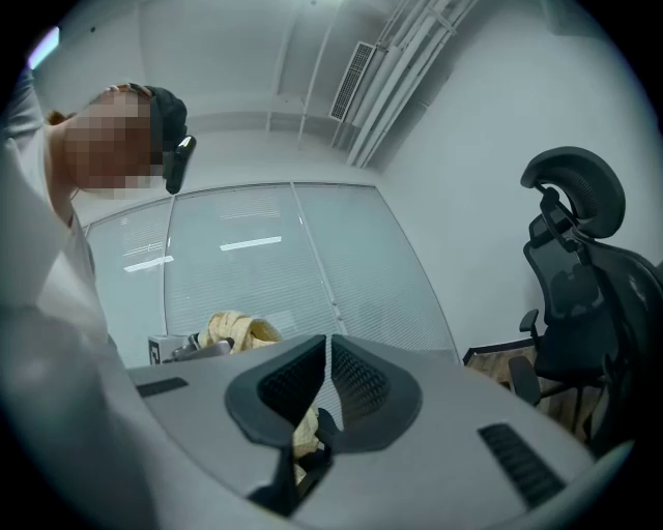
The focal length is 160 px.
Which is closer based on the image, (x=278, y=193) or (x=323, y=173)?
(x=278, y=193)

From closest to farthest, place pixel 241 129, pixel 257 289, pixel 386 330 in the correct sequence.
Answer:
pixel 257 289
pixel 386 330
pixel 241 129

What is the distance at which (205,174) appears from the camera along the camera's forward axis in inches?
46.09

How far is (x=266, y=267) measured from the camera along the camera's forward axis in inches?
40.39

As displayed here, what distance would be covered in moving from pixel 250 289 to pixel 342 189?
1.376 metres

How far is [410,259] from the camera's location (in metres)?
1.528

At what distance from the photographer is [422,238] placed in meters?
1.600

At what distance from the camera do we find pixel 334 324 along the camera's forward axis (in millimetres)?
1001

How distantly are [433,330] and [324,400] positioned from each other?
112.3 cm

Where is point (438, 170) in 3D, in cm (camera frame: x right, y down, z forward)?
(111.9, -97.2, 131.8)

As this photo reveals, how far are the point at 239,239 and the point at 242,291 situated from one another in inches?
15.49

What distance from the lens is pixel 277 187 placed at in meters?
1.368

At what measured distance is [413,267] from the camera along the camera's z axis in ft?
4.903

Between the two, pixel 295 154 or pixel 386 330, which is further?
pixel 295 154

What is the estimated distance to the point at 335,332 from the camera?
0.975m

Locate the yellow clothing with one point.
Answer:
[236, 330]

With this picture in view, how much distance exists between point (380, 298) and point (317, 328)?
1.831 feet

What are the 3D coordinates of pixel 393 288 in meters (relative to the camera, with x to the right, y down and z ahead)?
(0.526, 0.221, 1.290)
